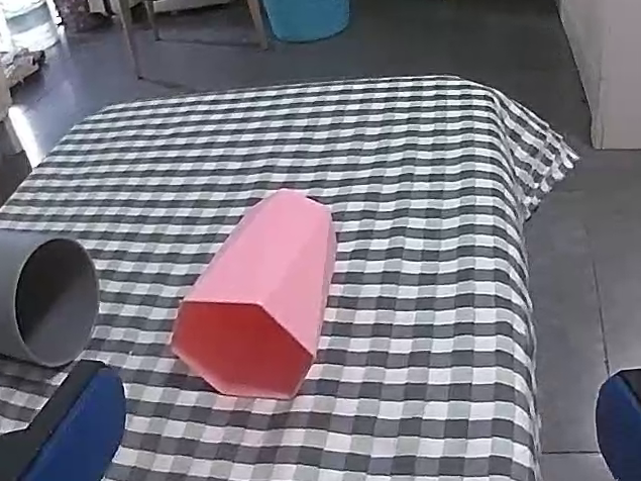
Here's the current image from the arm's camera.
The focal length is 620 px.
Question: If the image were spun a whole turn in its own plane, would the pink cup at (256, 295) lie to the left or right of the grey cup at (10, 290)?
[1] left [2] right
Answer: 2

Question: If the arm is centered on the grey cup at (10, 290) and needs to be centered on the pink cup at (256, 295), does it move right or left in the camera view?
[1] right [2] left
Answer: 1

